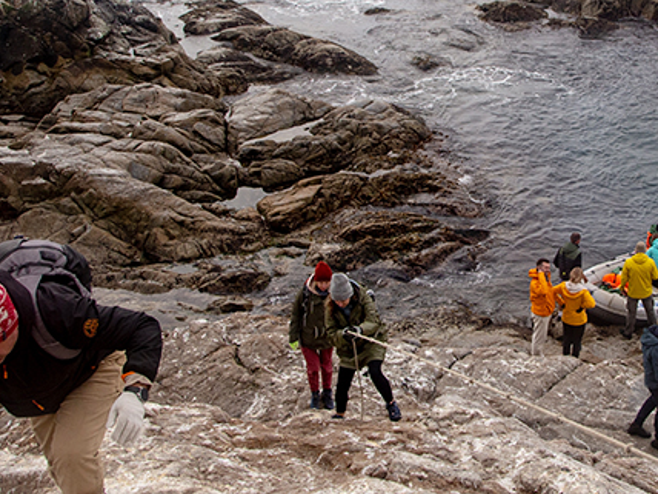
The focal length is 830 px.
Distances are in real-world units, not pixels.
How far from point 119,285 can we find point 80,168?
2.88 meters

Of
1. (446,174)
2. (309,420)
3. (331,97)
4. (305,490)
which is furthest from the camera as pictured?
(331,97)

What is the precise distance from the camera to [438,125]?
78.9 feet

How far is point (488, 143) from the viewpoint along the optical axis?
23084mm

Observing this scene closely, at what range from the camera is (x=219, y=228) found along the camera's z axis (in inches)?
725

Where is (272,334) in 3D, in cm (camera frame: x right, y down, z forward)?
(-76, 125, 1250)

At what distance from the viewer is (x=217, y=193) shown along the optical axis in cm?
1999

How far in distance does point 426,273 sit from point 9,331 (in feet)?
45.5

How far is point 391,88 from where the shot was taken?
1038 inches

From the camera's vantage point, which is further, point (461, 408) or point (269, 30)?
point (269, 30)

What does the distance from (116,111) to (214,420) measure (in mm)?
14697

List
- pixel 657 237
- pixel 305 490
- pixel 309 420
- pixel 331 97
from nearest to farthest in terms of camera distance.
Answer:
pixel 305 490, pixel 309 420, pixel 657 237, pixel 331 97

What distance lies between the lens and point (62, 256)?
5.04 m

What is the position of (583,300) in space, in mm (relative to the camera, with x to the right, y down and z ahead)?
(3879, 834, 12363)

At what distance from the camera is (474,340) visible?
14.9 m

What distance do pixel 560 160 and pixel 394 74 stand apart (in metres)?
7.34

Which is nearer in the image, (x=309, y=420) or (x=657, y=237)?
(x=309, y=420)

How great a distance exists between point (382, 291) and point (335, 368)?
7284 millimetres

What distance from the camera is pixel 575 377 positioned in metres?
11.7

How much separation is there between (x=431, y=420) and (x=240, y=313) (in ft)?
26.2

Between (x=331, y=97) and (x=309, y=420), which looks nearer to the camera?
(x=309, y=420)

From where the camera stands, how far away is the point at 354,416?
9.25 m

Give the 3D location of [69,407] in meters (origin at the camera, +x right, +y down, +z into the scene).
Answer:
(-1.43, 0.89, 5.11)
